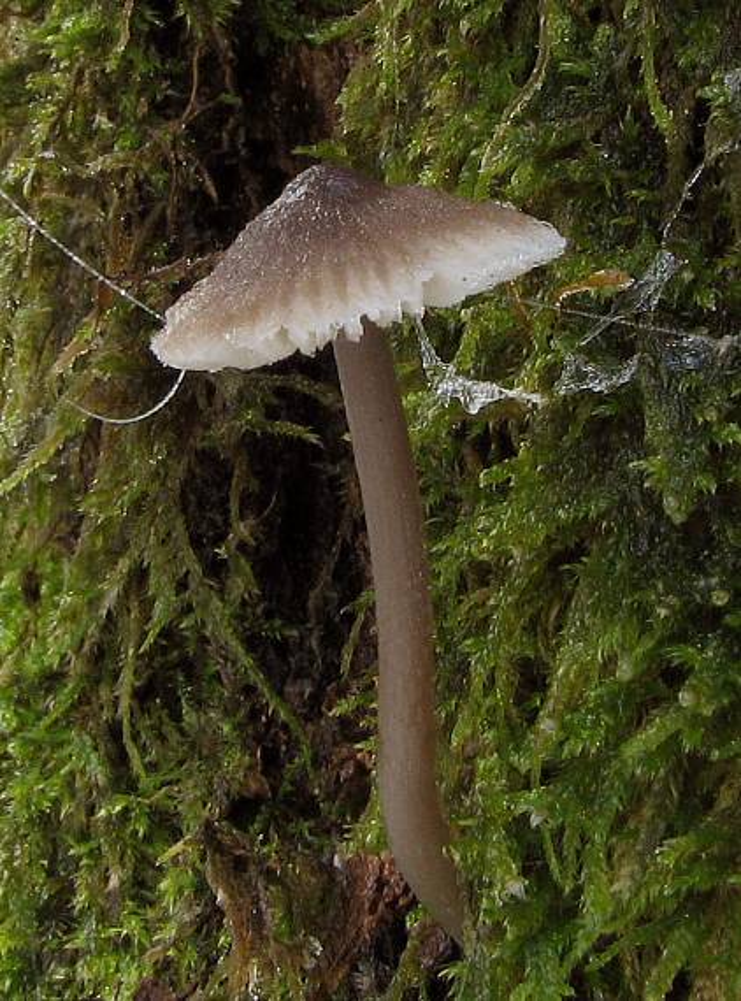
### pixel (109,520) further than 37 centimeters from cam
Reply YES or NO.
NO

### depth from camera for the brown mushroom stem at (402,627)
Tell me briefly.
The brown mushroom stem at (402,627) appears at a camera distance of 11.9 centimeters.

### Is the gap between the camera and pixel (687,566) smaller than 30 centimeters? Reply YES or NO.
YES

